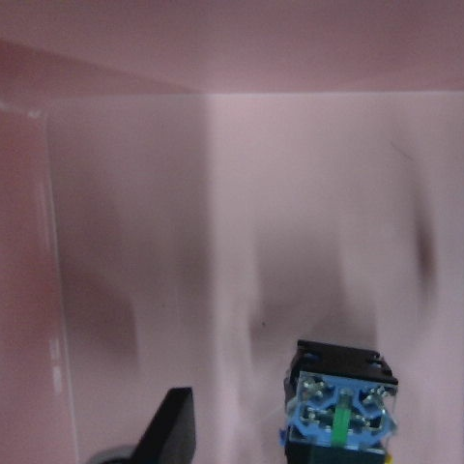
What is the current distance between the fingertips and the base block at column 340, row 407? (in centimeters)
1.3
